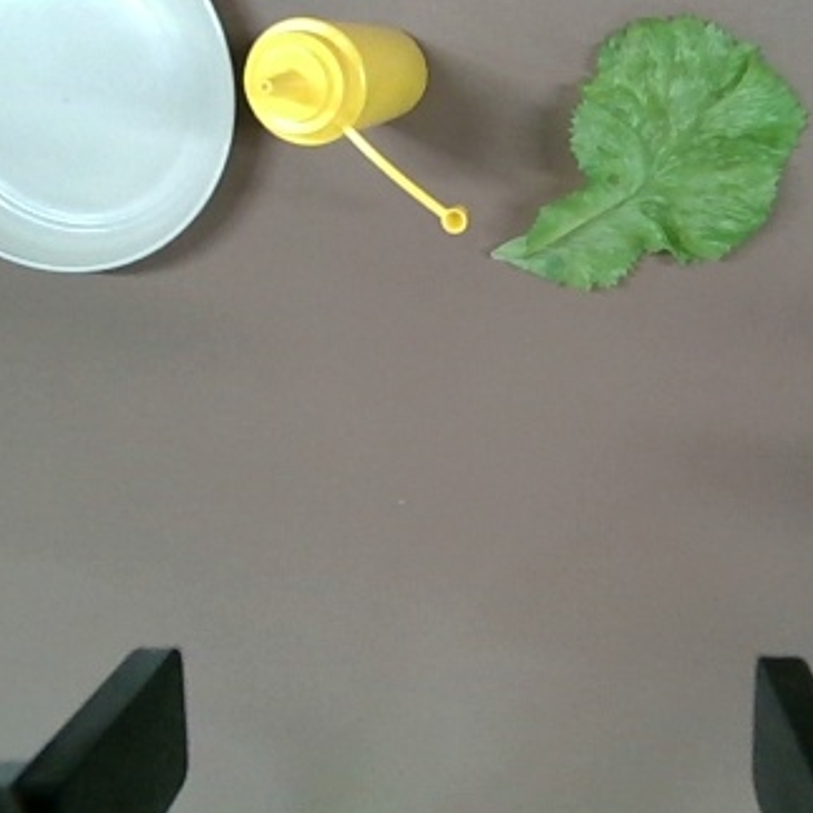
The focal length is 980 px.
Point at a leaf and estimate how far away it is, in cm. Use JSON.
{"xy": [683, 129], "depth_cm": 49.3}
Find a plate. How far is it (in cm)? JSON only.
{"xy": [41, 49], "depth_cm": 50.7}
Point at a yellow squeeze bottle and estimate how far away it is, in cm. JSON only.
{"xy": [325, 81], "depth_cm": 36.1}
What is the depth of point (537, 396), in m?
0.552
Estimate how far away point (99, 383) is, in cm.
57.0
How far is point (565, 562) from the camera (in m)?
0.582
